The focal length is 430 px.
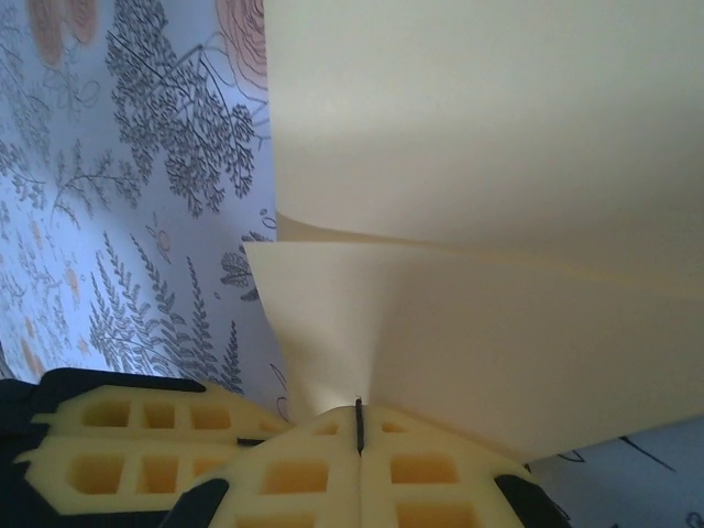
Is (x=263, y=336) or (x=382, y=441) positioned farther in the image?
(x=263, y=336)

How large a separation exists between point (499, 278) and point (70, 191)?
8.37 inches

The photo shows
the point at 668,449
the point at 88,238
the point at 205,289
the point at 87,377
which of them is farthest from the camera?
the point at 88,238

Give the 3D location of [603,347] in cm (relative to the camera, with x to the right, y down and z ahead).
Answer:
(3.6, 1.2, 6.2)

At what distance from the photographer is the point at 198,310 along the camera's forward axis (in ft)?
0.47

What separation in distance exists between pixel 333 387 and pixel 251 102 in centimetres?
7.0

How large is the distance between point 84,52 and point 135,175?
5.2 centimetres

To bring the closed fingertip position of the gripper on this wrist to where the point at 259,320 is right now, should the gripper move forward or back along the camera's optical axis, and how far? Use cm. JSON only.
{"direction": "forward", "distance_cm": 2.8}

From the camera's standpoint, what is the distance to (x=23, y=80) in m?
0.21

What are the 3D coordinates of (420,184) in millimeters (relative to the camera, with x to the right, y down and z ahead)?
(12, -14, 77)

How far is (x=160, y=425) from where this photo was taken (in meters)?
0.11

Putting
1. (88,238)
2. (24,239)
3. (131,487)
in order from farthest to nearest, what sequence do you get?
(24,239), (88,238), (131,487)

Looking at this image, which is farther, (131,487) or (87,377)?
(87,377)

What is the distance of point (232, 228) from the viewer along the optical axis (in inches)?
4.71

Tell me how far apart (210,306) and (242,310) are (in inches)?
0.72

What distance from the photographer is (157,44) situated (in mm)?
123

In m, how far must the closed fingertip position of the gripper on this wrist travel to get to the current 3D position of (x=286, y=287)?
0.04

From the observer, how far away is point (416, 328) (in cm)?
8.2

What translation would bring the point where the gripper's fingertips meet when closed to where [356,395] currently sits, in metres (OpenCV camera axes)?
(-0.001, -0.006, 0.002)

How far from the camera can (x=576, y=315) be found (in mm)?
63

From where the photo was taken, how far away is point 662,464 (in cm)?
6.1

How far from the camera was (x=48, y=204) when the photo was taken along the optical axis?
0.765 feet

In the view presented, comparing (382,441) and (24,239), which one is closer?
(382,441)

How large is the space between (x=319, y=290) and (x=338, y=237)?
13 millimetres

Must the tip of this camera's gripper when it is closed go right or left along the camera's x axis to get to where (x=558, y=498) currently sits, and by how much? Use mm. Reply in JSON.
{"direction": "right", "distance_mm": 34}

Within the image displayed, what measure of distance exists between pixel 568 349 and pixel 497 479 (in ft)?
0.07

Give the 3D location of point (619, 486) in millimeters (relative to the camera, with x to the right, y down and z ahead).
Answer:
(41, 35, 66)
